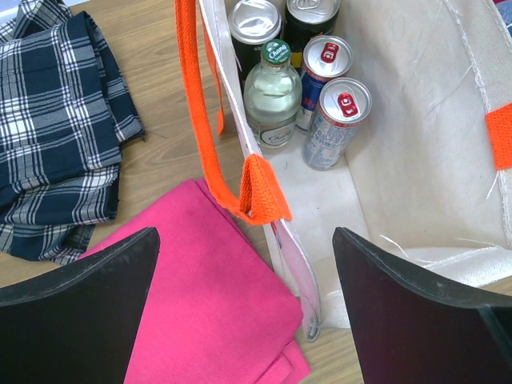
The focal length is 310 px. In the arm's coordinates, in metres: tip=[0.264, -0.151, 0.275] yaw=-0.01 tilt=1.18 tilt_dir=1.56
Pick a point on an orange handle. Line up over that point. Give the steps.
Orange handle: at (262, 204)
Spot straight below the gripper: (253, 270)
Gap right in the image ~ 0.008 m
Gap up in the image ~ 0.018 m
Image right, in the arm's axes = (cos(yaw), sin(yaw)) = (cos(-0.01), sin(-0.01)) = (1.000, -0.010)
Image up, in the arm's axes = (-sin(yaw), cos(yaw)) = (0.010, 1.000)
Move = gap right * image right + gap up * image up = 0.008 * (1.000, -0.010) + 0.018 * (0.010, 1.000) = (0.008, 0.018) m
Goal = tip + move = (0.264, -0.151) + (0.008, 0.018) = (0.272, -0.133) m
Distance to move = sqrt(0.008**2 + 0.018**2) = 0.01970 m
Lined up to begin with (within 0.02 m)? 0.01970 < 0.02, so yes
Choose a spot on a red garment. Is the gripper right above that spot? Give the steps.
Red garment: at (221, 320)
Spot straight below the gripper: (253, 270)
Gap right in the image ~ -0.037 m
Gap up in the image ~ -0.056 m
Image right, in the arm's axes = (cos(yaw), sin(yaw)) = (cos(-0.01), sin(-0.01)) = (1.000, -0.010)
Image up, in the arm's axes = (-sin(yaw), cos(yaw)) = (0.010, 1.000)
Move = gap right * image right + gap up * image up = -0.037 * (1.000, -0.010) + (-0.056) * (0.010, 1.000) = (-0.038, -0.056) m
Goal = tip + move = (0.264, -0.151) + (-0.038, -0.056) = (0.226, -0.207) m
Distance to move = sqrt((-0.038)**2 + (-0.056)**2) = 0.068 m
Lined up (within 0.02 m)? 0.068 >= 0.02, so no
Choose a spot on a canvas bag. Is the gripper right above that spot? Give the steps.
Canvas bag: at (420, 183)
Spot straight below the gripper: (253, 270)
Gap right in the image ~ 0.150 m
Gap up in the image ~ 0.066 m
Image right, in the arm's axes = (cos(yaw), sin(yaw)) = (cos(-0.01), sin(-0.01)) = (1.000, -0.010)
Image up, in the arm's axes = (-sin(yaw), cos(yaw)) = (0.010, 1.000)
Move = gap right * image right + gap up * image up = 0.150 * (1.000, -0.010) + 0.066 * (0.010, 1.000) = (0.151, 0.065) m
Goal = tip + move = (0.264, -0.151) + (0.151, 0.065) = (0.415, -0.086) m
Distance to move = sqrt(0.151**2 + 0.065**2) = 0.164 m
Lined up (within 0.02 m)? 0.164 >= 0.02, so no
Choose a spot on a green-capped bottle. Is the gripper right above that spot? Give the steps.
Green-capped bottle: at (273, 92)
Spot straight below the gripper: (253, 270)
Gap right in the image ~ 0.021 m
Gap up in the image ~ 0.166 m
Image right, in the arm's axes = (cos(yaw), sin(yaw)) = (cos(-0.01), sin(-0.01)) = (1.000, -0.010)
Image up, in the arm's axes = (-sin(yaw), cos(yaw)) = (0.010, 1.000)
Move = gap right * image right + gap up * image up = 0.021 * (1.000, -0.010) + 0.166 * (0.010, 1.000) = (0.023, 0.166) m
Goal = tip + move = (0.264, -0.151) + (0.023, 0.166) = (0.287, 0.015) m
Distance to move = sqrt(0.023**2 + 0.166**2) = 0.168 m
Lined up (within 0.02 m)? 0.168 >= 0.02, so no
